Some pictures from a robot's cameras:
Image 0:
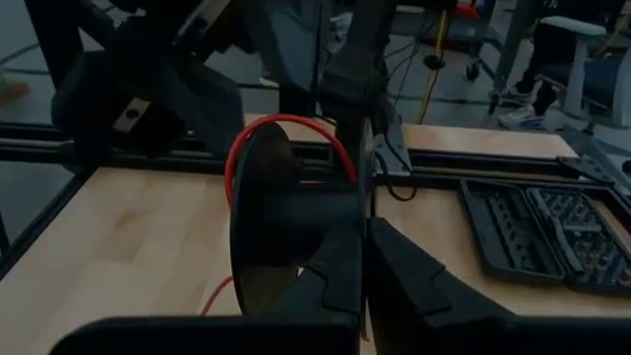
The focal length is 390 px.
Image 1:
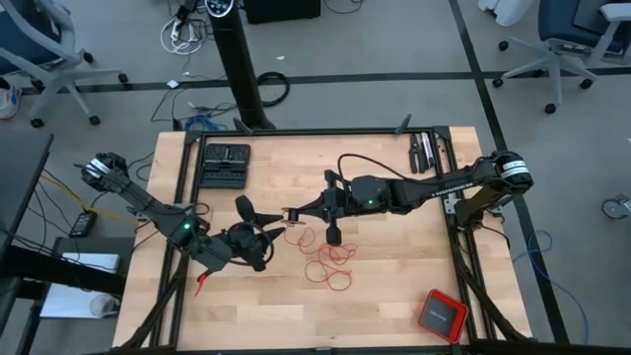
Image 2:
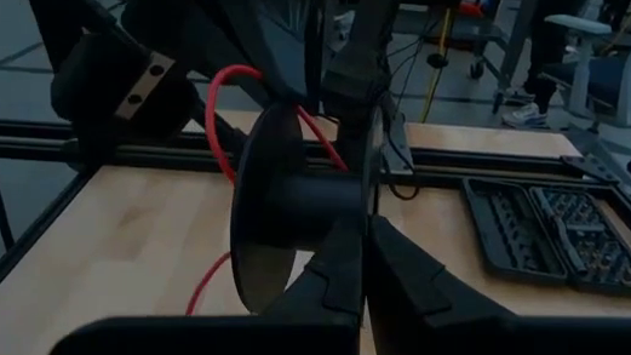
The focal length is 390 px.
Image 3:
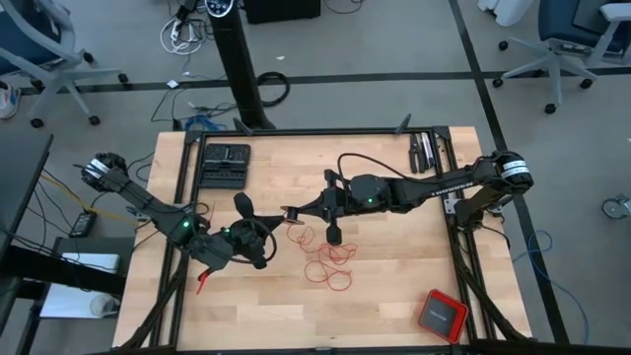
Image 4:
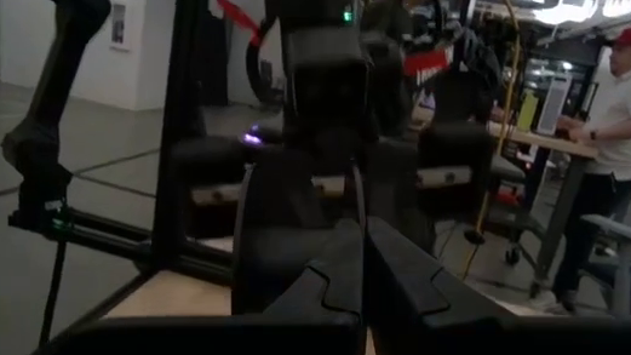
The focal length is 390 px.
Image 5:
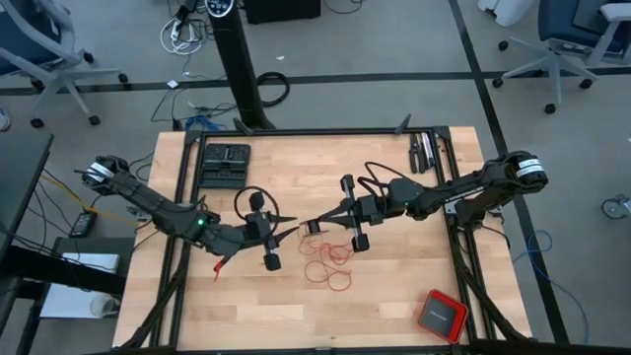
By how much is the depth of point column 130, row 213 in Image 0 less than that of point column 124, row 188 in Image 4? 239.4 centimetres.
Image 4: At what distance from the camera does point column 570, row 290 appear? 221.2 centimetres.
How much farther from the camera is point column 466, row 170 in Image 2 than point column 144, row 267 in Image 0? 14.9 centimetres.
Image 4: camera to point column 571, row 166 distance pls 228.2 centimetres.
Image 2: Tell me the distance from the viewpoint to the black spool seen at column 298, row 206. 12.8 centimetres.
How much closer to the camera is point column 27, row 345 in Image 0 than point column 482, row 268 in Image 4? 236.6 centimetres.
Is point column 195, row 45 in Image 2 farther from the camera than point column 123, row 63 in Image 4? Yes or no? No.
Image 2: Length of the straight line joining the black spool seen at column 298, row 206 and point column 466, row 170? 49.8 centimetres.
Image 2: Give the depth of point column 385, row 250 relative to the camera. 8.3 centimetres.
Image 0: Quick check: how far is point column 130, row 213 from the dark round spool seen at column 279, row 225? 41.8 centimetres.
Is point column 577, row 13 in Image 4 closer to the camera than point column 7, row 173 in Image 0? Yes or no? No.
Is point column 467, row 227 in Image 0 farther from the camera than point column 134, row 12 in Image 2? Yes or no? Yes.
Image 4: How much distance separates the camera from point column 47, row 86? 60.7 centimetres.
